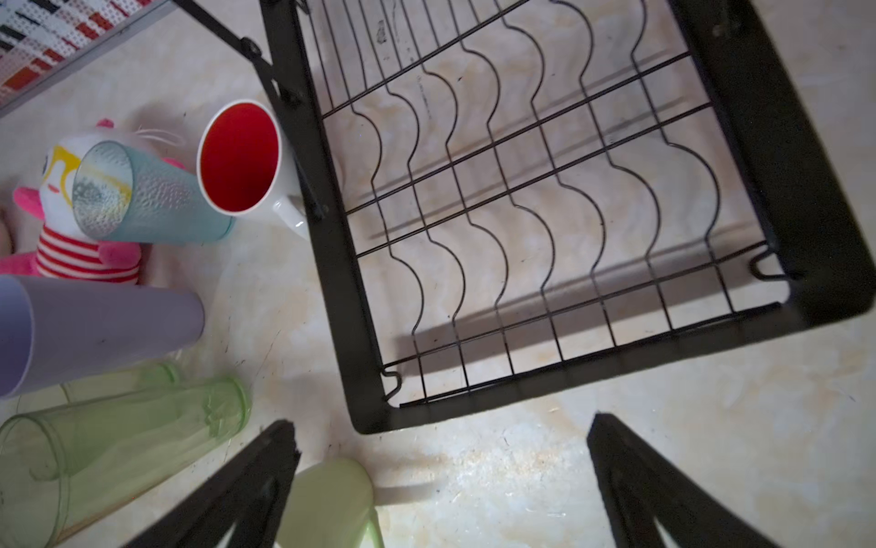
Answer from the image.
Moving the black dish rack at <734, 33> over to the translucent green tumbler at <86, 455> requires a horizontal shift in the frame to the left.
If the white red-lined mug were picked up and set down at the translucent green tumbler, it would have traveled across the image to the left.
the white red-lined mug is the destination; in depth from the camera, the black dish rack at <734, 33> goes farther
